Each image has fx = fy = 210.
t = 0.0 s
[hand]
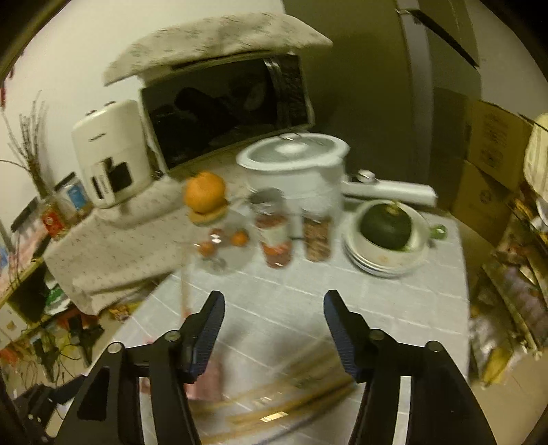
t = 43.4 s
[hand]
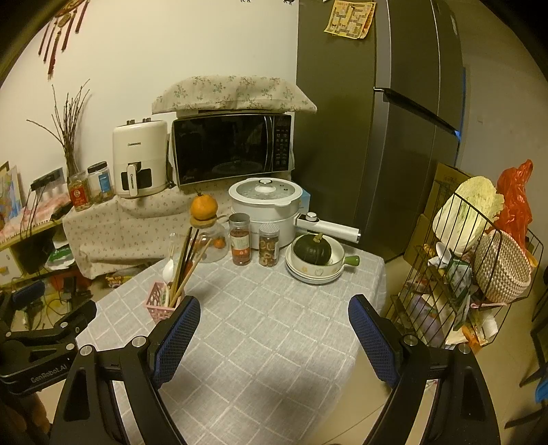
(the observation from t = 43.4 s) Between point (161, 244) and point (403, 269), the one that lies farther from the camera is point (403, 269).
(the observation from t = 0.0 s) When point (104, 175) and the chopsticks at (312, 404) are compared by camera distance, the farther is point (104, 175).
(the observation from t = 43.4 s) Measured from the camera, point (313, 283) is 22 inches away.
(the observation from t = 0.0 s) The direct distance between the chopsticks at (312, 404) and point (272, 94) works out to 26 inches.
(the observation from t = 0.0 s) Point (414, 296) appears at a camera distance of 12 inches.
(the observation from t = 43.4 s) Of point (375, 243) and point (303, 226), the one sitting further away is point (375, 243).
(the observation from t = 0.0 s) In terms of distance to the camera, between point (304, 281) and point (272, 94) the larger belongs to point (272, 94).
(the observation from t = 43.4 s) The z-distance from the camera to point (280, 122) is 28 inches.
